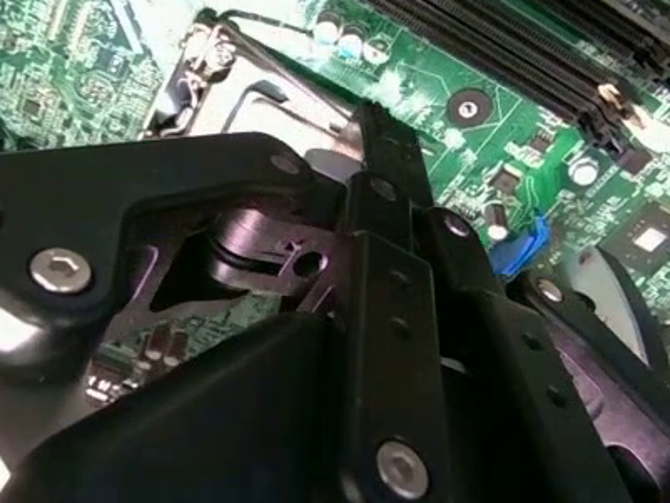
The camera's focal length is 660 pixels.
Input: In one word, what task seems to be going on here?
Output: Assembly
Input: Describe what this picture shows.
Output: A black robotic gripper with metal screws is held over a green computer motherboard with a metal-framed socket, long black slots and small electronic components.
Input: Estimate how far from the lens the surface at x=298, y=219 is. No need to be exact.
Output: roughly 5 inches
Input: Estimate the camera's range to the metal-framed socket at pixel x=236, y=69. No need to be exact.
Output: roughly 7 inches
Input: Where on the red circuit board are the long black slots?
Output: The circuit board is green, not red, and the long black slots are at the top right.
